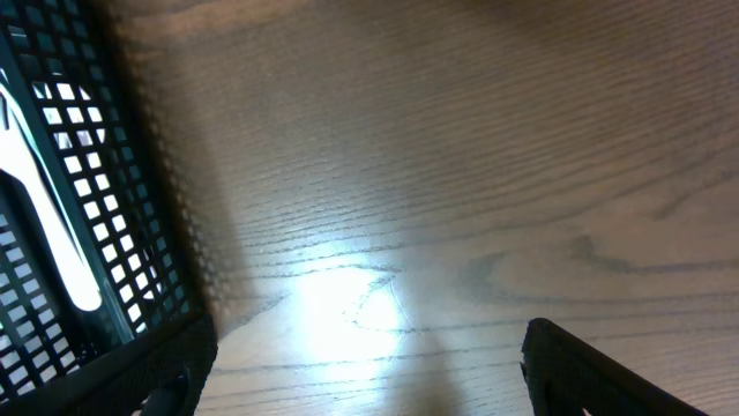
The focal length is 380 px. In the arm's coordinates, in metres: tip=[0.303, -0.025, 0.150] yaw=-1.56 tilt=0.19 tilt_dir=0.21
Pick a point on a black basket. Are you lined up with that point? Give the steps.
Black basket: at (88, 146)
Spot straight below the gripper: (376, 200)
Error right in the picture ≈ -0.154 m
Error up in the picture ≈ 0.040 m
Picture right, in the arm's axes = (cos(yaw), sin(yaw)) = (cos(-1.56), sin(-1.56)) = (0.011, -1.000)
Picture up, in the arm's axes = (-sin(yaw), cos(yaw)) = (1.000, 0.011)
Move = error right × picture right + error up × picture up = -0.154 × (0.011, -1.000) + 0.040 × (1.000, 0.011) = (0.038, 0.154) m
New position = tip + move = (0.303, -0.025) + (0.038, 0.154) = (0.341, 0.129) m
Length of the move = √(0.038² + 0.154²) = 0.159 m
Lined up (within 0.02 m)? 0.159 ≥ 0.02, so no
